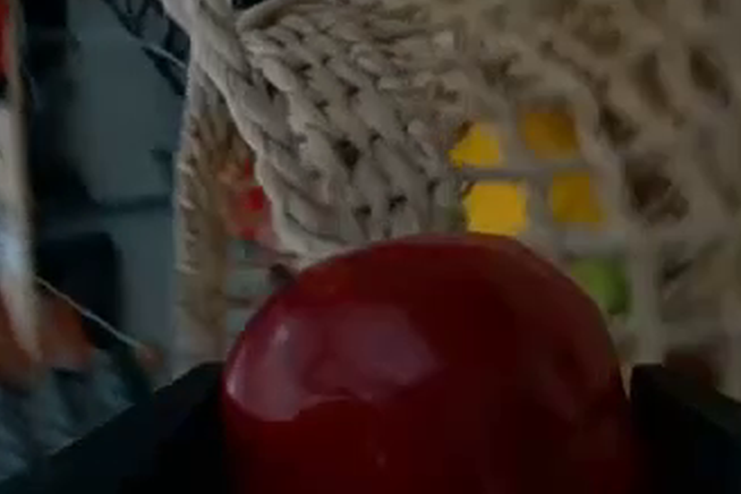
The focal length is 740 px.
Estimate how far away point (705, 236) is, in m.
0.17
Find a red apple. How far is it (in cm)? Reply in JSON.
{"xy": [427, 454], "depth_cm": 8.0}
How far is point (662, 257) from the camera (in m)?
0.17
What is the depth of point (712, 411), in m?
0.09
